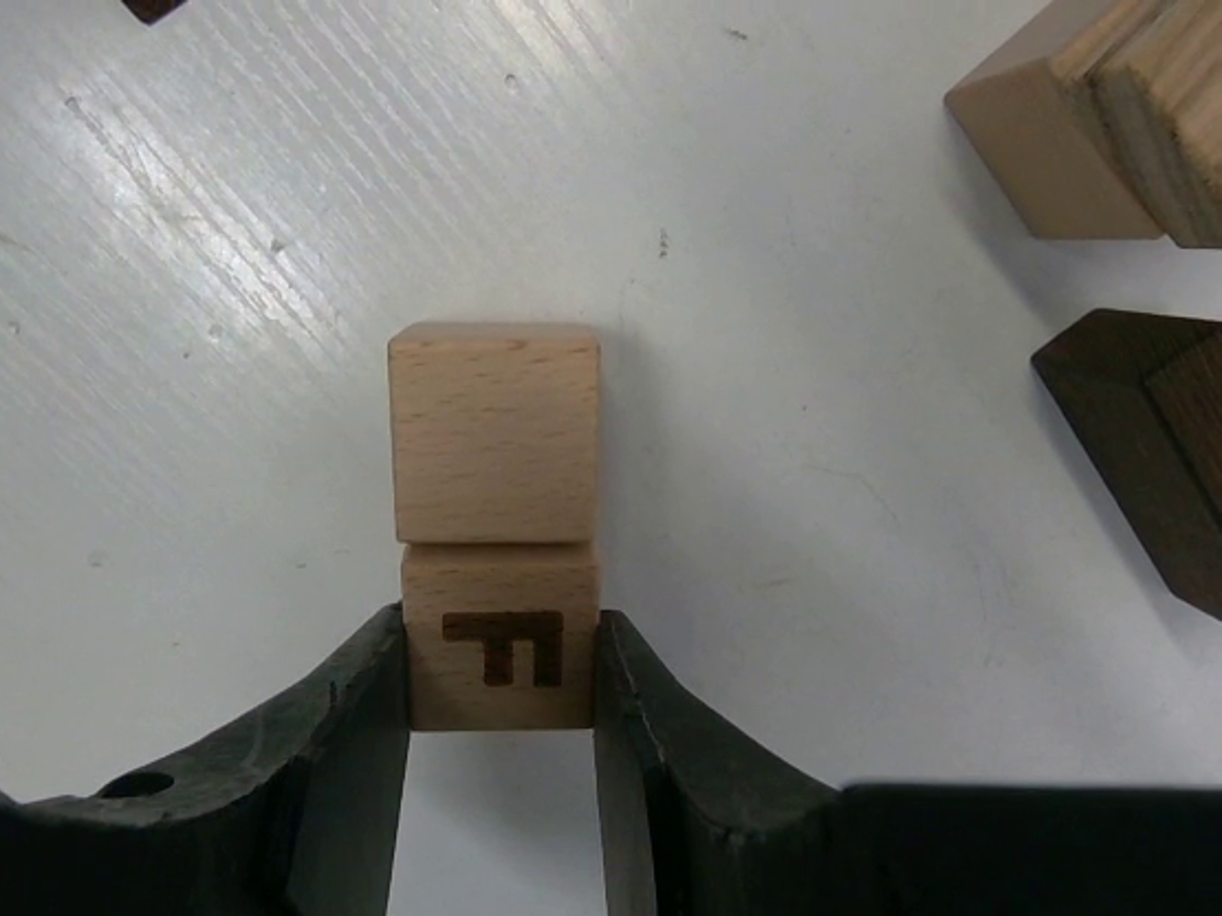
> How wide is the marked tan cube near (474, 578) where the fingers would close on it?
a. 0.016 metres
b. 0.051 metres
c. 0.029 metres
c
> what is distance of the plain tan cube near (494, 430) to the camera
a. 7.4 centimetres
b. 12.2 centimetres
b
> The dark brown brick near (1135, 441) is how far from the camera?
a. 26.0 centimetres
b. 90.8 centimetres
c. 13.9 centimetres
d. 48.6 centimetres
c
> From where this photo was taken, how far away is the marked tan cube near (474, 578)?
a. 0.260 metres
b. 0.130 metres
b
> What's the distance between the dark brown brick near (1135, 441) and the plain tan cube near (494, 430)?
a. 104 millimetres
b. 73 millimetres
a
